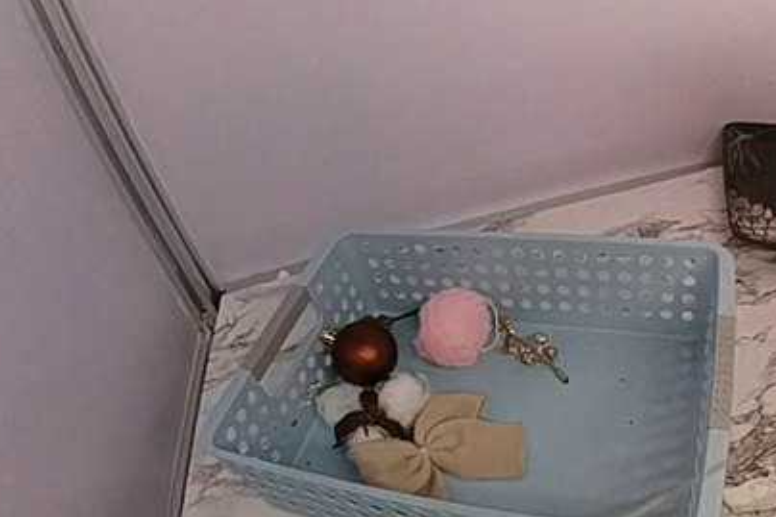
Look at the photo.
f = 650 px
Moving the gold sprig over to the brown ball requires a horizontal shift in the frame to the left.
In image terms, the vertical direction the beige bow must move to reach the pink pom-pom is up.
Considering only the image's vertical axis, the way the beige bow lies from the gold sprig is down.
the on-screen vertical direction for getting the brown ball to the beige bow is down
